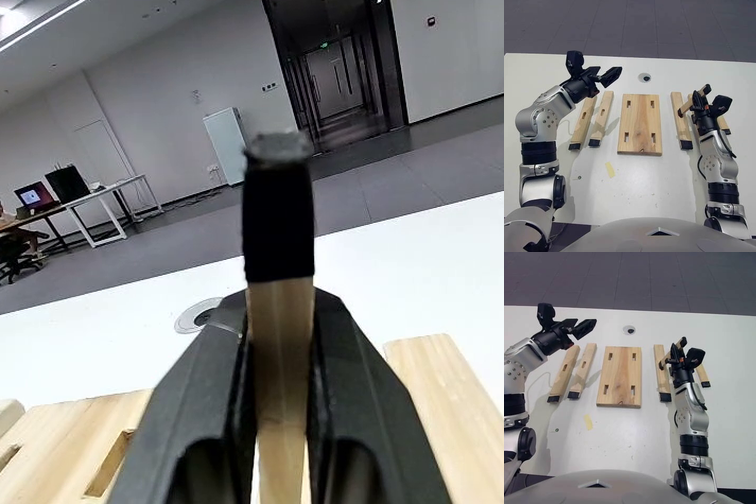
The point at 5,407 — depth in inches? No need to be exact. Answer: About 10 inches from the camera.
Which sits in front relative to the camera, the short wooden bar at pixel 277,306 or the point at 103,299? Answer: The short wooden bar at pixel 277,306, it seems.
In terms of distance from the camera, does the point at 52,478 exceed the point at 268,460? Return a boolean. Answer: True
